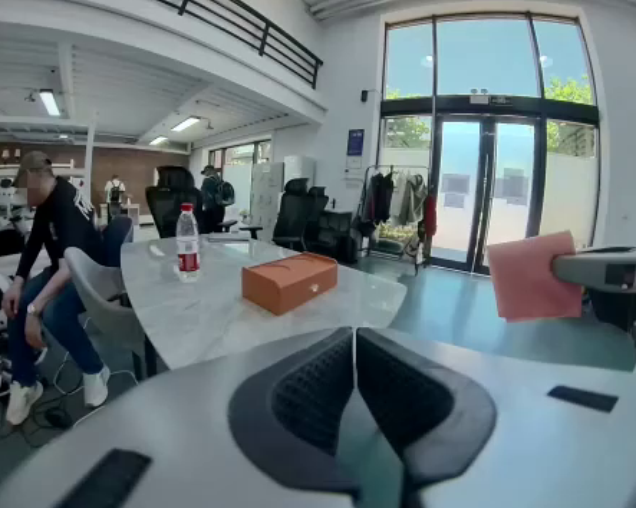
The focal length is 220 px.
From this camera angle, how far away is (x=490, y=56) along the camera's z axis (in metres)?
1.83

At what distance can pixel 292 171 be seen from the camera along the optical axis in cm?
366.1

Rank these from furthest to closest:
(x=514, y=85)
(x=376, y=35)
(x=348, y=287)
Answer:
1. (x=376, y=35)
2. (x=514, y=85)
3. (x=348, y=287)

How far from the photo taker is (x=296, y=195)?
6.852ft

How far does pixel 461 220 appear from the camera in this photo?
286.3 centimetres

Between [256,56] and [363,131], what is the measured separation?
6.453 feet

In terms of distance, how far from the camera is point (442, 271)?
10.000 feet

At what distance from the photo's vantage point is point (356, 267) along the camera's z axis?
3156 millimetres

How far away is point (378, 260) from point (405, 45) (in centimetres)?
390.6

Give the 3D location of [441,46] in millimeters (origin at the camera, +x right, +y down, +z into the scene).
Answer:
(1922, -3378, 2206)

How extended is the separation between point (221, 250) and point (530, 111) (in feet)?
13.25

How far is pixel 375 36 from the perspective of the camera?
2572 mm

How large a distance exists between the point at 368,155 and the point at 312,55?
2.27 meters

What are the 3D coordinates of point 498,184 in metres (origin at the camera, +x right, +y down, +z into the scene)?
(2.679, -0.985, 2.440)

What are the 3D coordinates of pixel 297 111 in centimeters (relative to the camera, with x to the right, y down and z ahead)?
(-38.7, -228.5, 306.3)

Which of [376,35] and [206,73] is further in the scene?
[376,35]

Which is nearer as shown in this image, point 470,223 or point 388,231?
point 470,223

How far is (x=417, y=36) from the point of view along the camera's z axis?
237.2 centimetres

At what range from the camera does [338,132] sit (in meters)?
3.39

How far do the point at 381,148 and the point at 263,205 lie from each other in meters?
2.45

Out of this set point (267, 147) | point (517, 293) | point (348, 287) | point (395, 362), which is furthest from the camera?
point (267, 147)

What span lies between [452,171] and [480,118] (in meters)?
0.96

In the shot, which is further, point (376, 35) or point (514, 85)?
point (376, 35)
